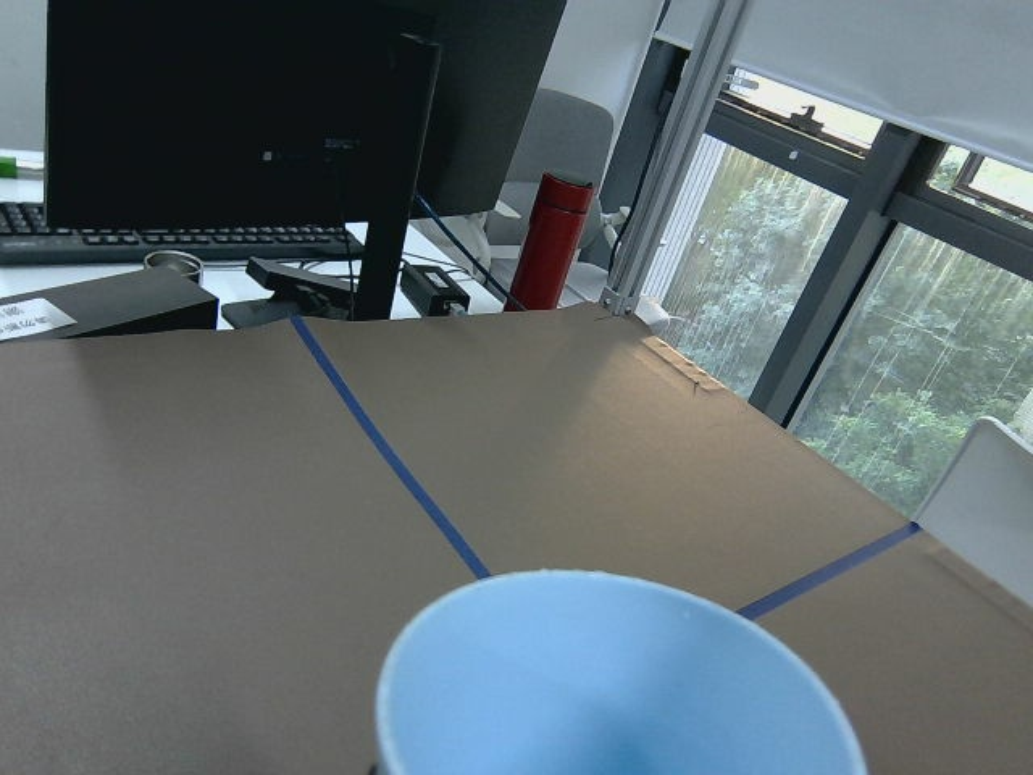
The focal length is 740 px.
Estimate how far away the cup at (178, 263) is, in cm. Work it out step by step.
Actual span ≈ 5.7 cm
Endpoints: (147, 254), (202, 271)
Apparent span = √((202 - 147)² + (271 - 254)²) = 58 px
Depth = focal length · actual span / apparent span = 740 · 5.7 / 58 = 72.7 cm
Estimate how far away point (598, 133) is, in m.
2.157
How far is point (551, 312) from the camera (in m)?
0.814
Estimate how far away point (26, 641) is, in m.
0.336
